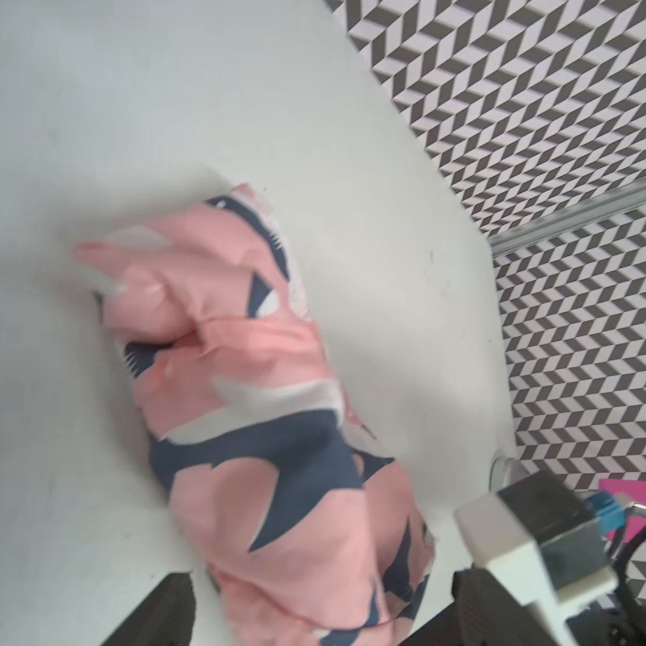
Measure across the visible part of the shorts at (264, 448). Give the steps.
True size ≈ 7.9 cm
Edges: (168, 498), (349, 404)
Size in pixels = √((349 − 168)² + (498 − 404)²) = 204 px
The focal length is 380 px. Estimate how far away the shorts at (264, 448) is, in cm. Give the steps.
Depth = focal length × true size / size in pixels = 380 × 7.9 / 204 = 14.7 cm
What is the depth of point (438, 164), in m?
0.602
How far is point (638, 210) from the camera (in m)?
0.666
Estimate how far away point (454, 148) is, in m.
0.573
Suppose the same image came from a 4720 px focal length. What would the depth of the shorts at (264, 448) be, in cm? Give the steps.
Depth = focal length × true size / size in pixels = 4720 × 7.9 / 204 = 182.8 cm
